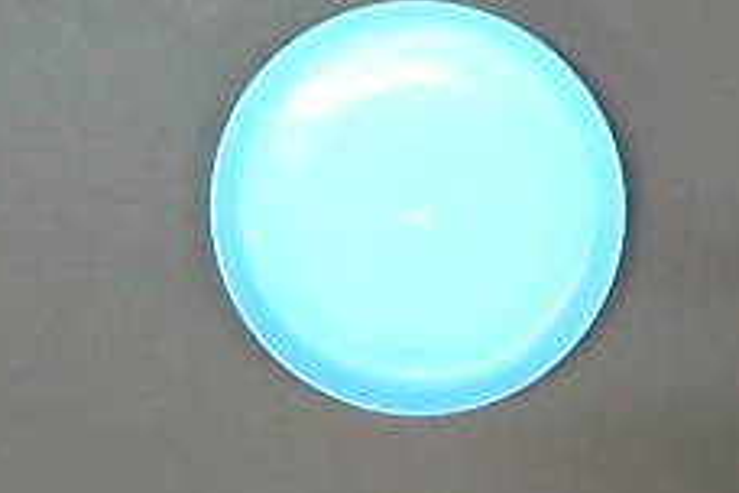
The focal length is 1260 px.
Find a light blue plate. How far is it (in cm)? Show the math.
Pixel: (416, 176)
Endpoints: (418, 1), (418, 413)
Size in pixels = 413 - 1 = 412 px
Actual size: about 18.6 cm
Distance = focal length * actual size / size in pixels = 1260 * 18.6 / 412 = 56.9 cm
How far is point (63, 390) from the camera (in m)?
0.593
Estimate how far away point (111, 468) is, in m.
0.597
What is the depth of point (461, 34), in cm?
56.2
